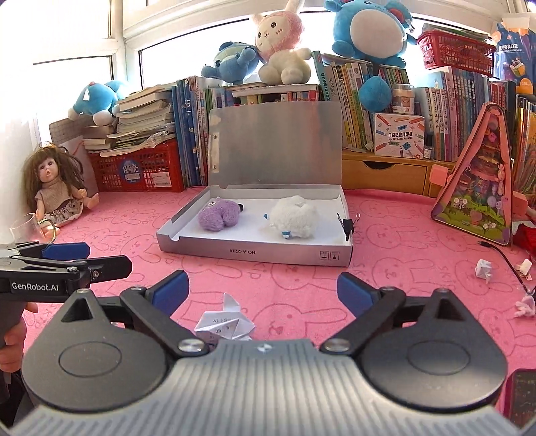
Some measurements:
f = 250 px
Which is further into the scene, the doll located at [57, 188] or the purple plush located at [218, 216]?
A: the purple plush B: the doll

B: the doll

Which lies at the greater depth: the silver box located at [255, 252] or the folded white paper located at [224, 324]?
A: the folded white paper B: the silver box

B: the silver box

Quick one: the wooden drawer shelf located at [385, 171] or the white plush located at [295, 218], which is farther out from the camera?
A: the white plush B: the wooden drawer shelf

B: the wooden drawer shelf

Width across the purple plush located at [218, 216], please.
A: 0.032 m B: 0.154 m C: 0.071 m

C: 0.071 m

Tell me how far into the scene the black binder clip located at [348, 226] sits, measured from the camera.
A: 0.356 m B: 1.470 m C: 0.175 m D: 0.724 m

A: 0.356 m

